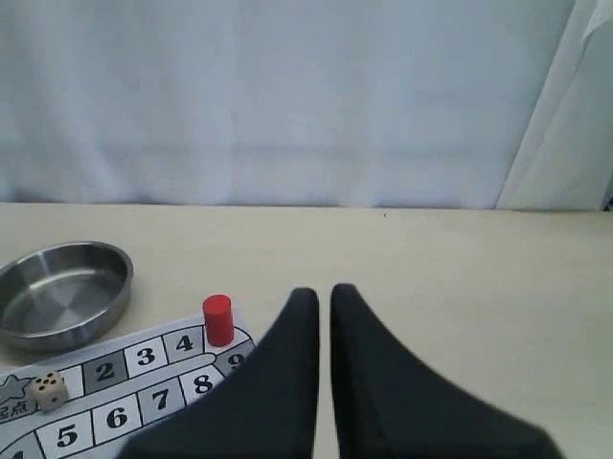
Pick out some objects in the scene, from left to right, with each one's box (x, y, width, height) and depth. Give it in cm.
stainless steel bowl: [0, 242, 133, 109]; 64.6 cm
white curtain: [0, 0, 613, 208]; 73.7 cm
numbered board game mat: [0, 311, 254, 148]; 53.1 cm
wooden dice: [30, 372, 38, 39]; 49.2 cm
red cylinder: [202, 295, 32, 52]; 55.5 cm

